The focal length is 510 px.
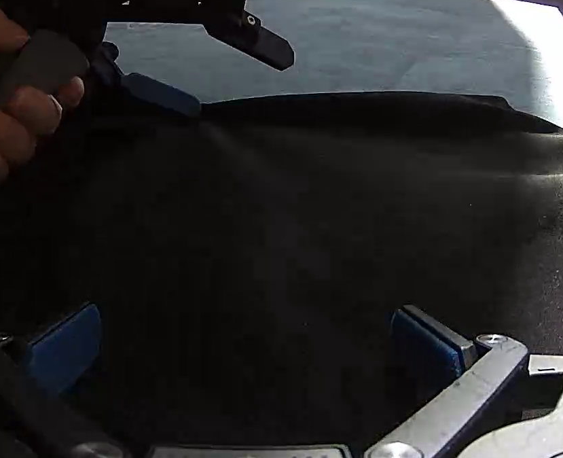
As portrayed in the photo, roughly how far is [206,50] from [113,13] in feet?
0.747

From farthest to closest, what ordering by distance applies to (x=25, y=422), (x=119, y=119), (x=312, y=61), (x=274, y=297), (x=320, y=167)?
(x=312, y=61) > (x=119, y=119) > (x=320, y=167) > (x=274, y=297) > (x=25, y=422)

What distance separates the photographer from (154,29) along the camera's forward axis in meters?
0.508

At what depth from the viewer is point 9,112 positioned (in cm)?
17.9

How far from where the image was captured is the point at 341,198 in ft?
0.728

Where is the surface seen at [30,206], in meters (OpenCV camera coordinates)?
(-0.126, -0.010, 0.233)

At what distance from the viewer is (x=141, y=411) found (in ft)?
0.465

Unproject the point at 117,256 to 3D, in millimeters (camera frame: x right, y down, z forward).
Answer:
(-67, 12, 200)

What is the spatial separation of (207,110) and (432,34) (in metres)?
0.261

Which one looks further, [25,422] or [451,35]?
[451,35]

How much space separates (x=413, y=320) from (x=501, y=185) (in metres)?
0.114

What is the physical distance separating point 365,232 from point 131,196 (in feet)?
0.365

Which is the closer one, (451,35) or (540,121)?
(540,121)

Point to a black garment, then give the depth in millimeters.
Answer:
[333,215], 212 millimeters

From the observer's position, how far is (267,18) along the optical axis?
1.636 ft

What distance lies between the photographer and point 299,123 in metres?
0.282

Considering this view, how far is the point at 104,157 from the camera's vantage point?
265 mm

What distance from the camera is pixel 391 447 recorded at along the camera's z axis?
0.064 metres
